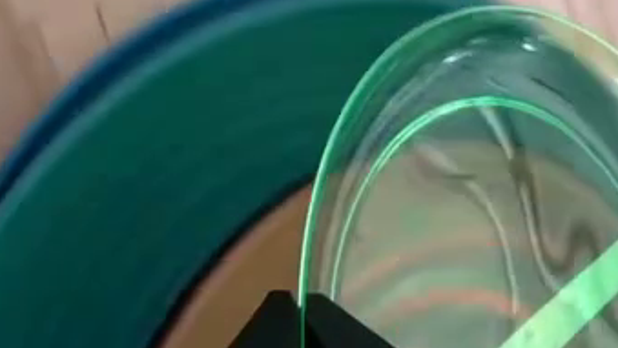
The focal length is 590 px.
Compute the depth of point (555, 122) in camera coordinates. It's roughly 6.1 inches from the lens.
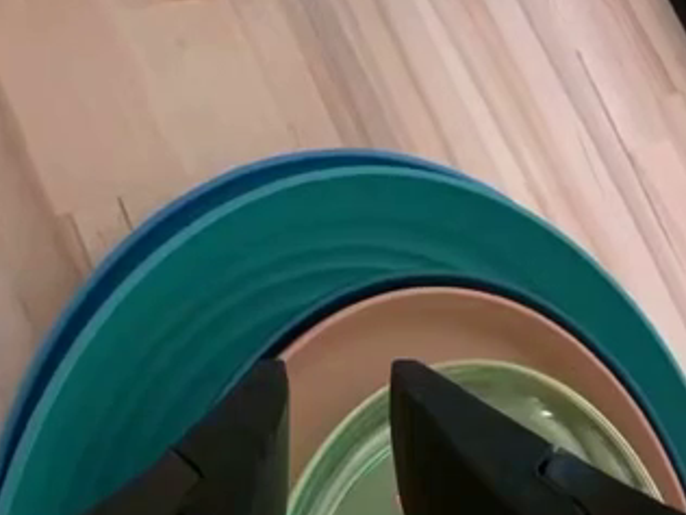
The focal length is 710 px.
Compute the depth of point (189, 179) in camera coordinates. It's roughly 9.0 inches from the lens.
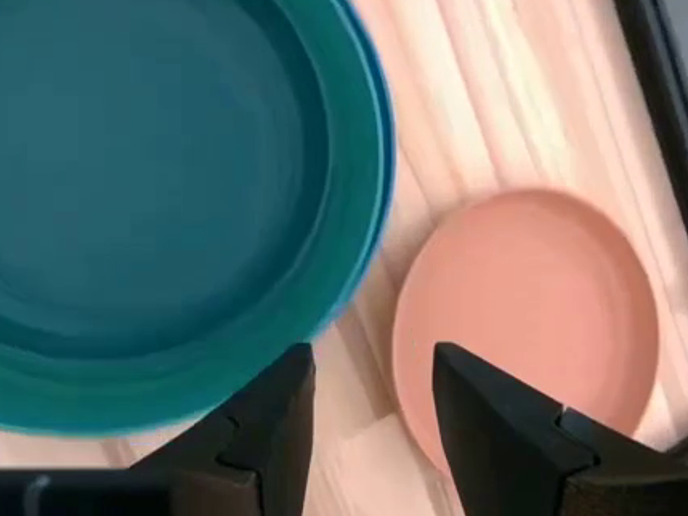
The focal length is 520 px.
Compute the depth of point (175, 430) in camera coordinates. It's roughly 9.7 inches from the lens.
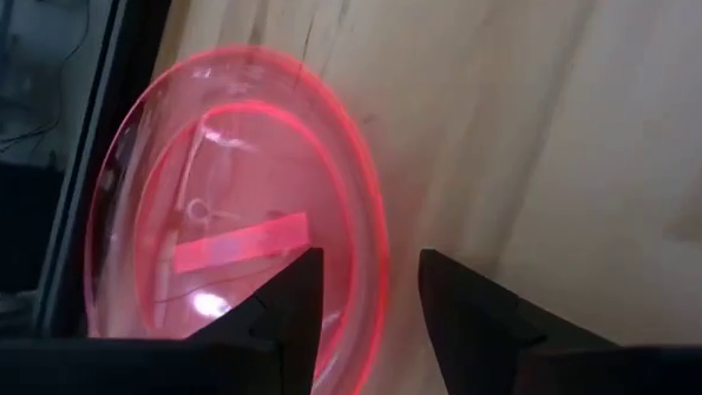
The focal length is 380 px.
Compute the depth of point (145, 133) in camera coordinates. It's roughly 7.4 inches from the lens.
